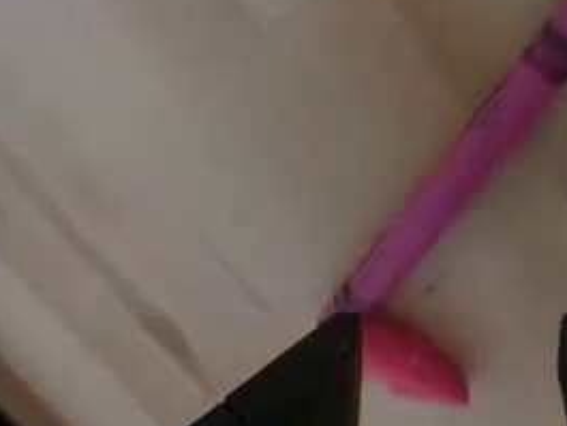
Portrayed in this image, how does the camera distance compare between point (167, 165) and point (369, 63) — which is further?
point (167, 165)

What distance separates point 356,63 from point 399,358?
5.6cm

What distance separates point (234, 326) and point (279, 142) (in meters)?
0.046

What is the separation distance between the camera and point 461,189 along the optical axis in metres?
0.117

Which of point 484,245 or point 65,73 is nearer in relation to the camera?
point 484,245

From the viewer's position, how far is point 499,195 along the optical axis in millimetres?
118

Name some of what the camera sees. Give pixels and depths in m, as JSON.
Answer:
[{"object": "pink stub", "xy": [416, 364], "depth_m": 0.132}]

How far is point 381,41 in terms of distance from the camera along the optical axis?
11.5 cm

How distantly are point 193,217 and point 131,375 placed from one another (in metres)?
0.051

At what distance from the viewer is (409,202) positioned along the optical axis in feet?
0.405

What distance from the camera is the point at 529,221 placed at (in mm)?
118

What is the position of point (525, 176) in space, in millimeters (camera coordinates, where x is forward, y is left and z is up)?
(115, -42, 6)

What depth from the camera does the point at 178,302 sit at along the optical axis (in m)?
0.160

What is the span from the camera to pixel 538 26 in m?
0.103

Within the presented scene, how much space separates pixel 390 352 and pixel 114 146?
0.226ft

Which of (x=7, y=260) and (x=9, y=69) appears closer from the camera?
(x=9, y=69)

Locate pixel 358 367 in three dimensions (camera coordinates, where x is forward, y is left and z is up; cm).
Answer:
(9.6, -1.1, -2.1)

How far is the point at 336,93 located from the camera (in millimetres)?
122
